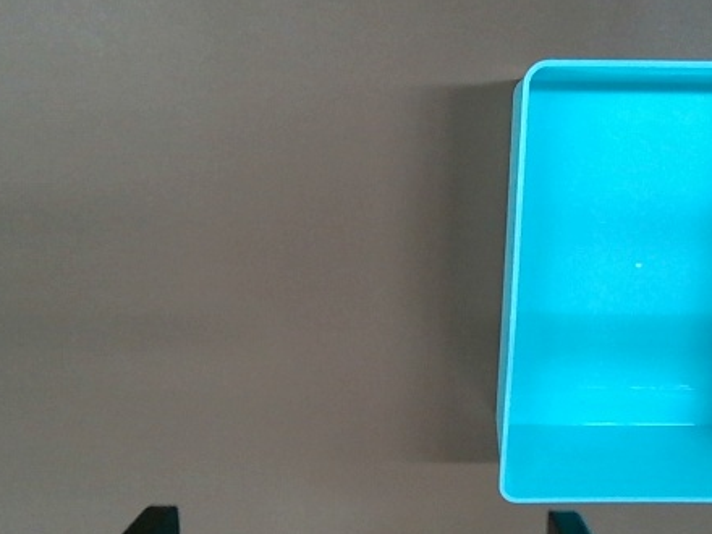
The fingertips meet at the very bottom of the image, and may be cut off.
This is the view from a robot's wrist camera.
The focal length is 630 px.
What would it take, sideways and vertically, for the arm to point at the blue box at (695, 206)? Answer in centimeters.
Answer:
The planar move that aligns the end effector with the blue box at (695, 206) is 24.2cm to the right and 9.3cm up.
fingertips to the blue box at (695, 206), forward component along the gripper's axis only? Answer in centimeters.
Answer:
Along where the gripper points, the separation between its tips and the blue box at (695, 206) is 34.6cm.
